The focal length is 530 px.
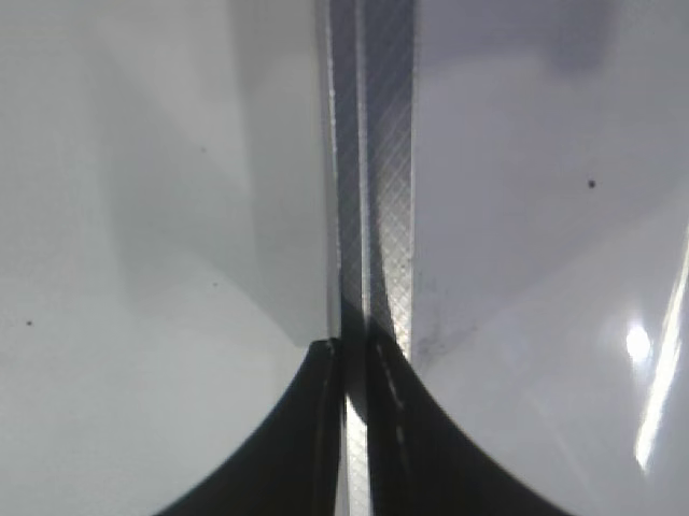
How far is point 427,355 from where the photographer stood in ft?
0.417

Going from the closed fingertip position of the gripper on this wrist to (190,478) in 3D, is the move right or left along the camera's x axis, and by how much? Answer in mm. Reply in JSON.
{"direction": "left", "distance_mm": 42}

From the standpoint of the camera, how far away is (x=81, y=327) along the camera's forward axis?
11.4 cm

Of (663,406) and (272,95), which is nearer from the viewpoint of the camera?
(272,95)

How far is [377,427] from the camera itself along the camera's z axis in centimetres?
9.3

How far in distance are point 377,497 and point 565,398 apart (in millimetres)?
67

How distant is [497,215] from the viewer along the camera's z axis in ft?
0.374

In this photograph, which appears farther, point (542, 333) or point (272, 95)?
point (542, 333)

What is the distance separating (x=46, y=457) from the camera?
4.99 inches

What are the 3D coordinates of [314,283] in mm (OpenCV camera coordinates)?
(-7, 9, 117)

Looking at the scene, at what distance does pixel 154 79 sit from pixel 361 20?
0.039m

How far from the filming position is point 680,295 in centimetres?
12.7

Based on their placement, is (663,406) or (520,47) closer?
(520,47)

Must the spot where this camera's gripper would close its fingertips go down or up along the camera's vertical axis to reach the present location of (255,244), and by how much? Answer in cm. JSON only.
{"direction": "up", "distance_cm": 3.4}

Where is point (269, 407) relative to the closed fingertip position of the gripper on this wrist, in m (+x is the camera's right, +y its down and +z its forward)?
(-0.021, 0.005, 0.009)

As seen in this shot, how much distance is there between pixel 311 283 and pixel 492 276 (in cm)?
4.1

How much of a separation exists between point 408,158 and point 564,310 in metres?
0.055

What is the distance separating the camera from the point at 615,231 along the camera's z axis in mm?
119

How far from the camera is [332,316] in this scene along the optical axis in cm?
12.1

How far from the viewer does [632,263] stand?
12.3 centimetres

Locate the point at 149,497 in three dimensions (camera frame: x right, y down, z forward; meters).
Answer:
(-0.049, 0.065, 0.135)

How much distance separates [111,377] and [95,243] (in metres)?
0.033

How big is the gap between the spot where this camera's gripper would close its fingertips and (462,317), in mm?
30

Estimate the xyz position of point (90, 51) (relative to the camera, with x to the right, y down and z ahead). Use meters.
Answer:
(-0.044, -0.033, 0.094)

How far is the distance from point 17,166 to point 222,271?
4.3cm
